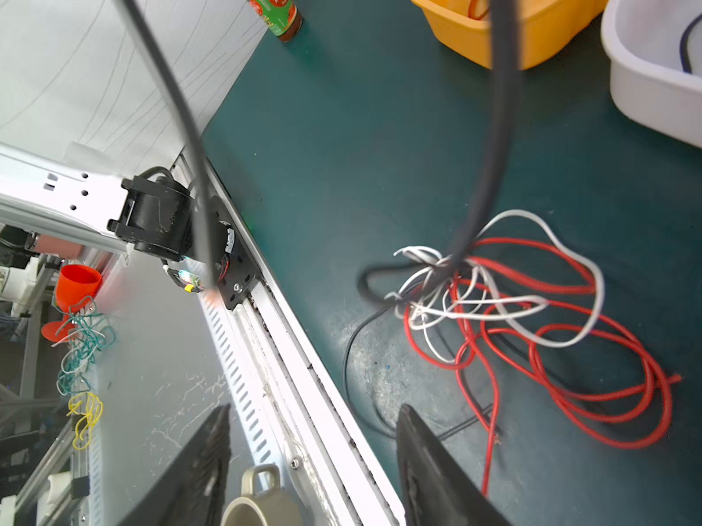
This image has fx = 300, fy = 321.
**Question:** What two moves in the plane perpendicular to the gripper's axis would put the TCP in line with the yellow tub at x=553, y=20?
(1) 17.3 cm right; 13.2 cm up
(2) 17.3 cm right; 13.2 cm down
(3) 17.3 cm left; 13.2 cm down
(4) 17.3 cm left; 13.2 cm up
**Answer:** 1

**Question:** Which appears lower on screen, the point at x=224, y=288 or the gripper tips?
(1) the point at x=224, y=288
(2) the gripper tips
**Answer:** 2

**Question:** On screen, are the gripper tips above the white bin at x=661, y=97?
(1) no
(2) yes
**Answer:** 1

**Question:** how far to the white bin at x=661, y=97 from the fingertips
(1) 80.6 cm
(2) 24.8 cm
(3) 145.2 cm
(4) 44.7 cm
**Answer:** 2

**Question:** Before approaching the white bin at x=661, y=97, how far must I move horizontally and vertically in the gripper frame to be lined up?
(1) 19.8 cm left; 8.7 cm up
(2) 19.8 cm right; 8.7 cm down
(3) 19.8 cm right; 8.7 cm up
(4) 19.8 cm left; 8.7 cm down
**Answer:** 3

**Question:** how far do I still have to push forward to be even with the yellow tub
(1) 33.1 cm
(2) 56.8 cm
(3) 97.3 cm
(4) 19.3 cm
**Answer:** 4

